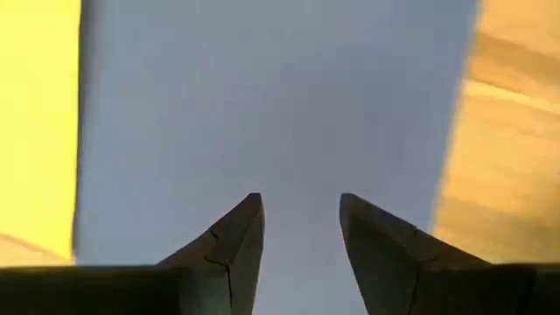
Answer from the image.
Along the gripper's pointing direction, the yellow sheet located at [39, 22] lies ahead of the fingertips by 0.077 meters.
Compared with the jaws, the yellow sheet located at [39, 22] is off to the left.
